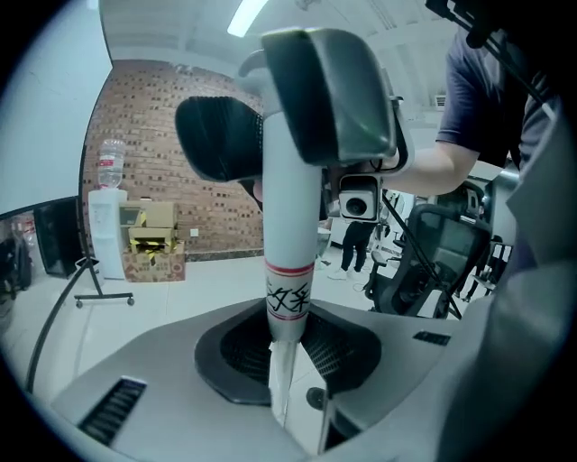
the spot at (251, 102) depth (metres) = 1.4
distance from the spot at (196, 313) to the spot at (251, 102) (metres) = 2.4
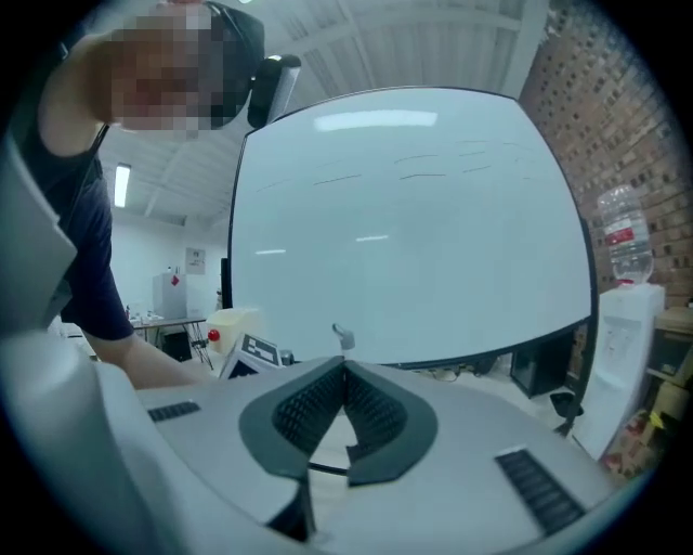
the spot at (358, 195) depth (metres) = 0.4
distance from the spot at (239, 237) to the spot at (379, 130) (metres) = 0.5
